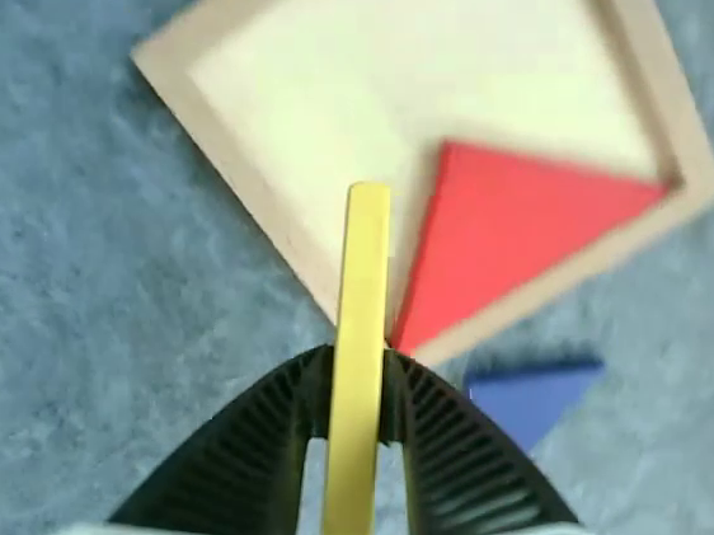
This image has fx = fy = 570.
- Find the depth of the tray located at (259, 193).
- 17 centimeters.
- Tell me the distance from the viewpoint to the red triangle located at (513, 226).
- 17 centimeters.
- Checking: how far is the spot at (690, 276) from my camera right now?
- 18 centimeters.
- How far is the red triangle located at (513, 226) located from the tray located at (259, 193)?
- 7 centimeters.
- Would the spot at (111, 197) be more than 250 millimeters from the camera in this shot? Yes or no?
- No.
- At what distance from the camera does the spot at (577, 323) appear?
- 19 centimeters.
